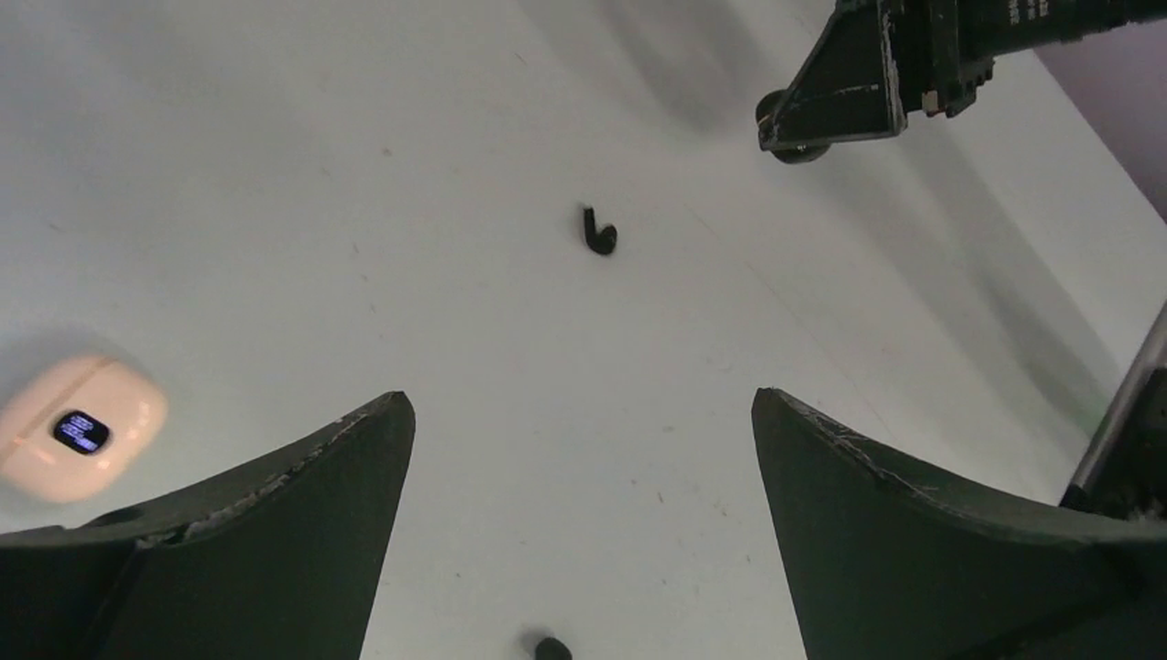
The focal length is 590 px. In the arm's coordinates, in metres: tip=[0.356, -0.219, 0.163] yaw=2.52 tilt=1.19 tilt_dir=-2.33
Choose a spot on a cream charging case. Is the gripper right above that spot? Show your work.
Cream charging case: at (83, 420)
Going straight down, the gripper lands at: (479, 456)
Offset right in the picture ≈ -0.152 m
Offset up in the picture ≈ 0.007 m
Picture right, in the arm's axes = (cos(yaw), sin(yaw)) = (cos(2.52), sin(2.52)) = (-0.813, 0.582)
Picture up, in the arm's axes = (-sin(yaw), cos(yaw)) = (-0.582, -0.813)
Move = offset right × picture right + offset up × picture up = -0.152 × (-0.813, 0.582) + 0.007 × (-0.582, -0.813) = (0.120, -0.094) m
Goal = tip + move = (0.356, -0.219) + (0.120, -0.094) = (0.476, -0.313) m
Distance to move = √(0.120² + (-0.094)²) = 0.152 m
Lined up (within 0.02 m)? 0.152 ≥ 0.02, so no
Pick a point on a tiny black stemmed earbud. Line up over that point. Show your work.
Tiny black stemmed earbud: at (602, 239)
Going straight down, the gripper lands at: (479, 456)
Offset right in the picture ≈ 0.061 m
Offset up in the picture ≈ 0.120 m
Picture right, in the arm's axes = (cos(yaw), sin(yaw)) = (cos(2.52), sin(2.52)) = (-0.813, 0.582)
Picture up, in the arm's axes = (-sin(yaw), cos(yaw)) = (-0.582, -0.813)
Move = offset right × picture right + offset up × picture up = 0.061 × (-0.813, 0.582) + 0.120 × (-0.582, -0.813) = (-0.119, -0.062) m
Goal = tip + move = (0.356, -0.219) + (-0.119, -0.062) = (0.237, -0.281) m
Distance to move = √((-0.119)² + (-0.062)²) = 0.134 m
Lined up to begin with (within 0.02 m)? 0.134 ≥ 0.02, so no
